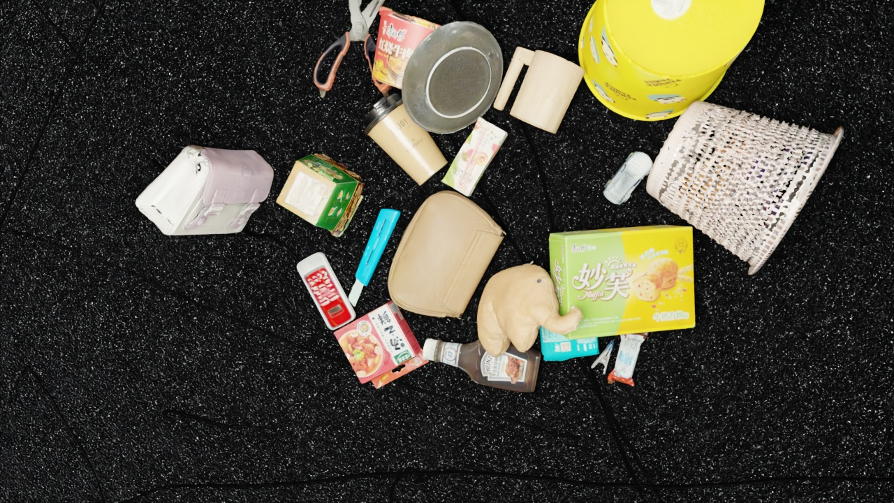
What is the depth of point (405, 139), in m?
1.00
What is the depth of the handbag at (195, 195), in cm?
105.7
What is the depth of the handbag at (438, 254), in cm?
105.0
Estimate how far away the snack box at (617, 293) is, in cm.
97.9
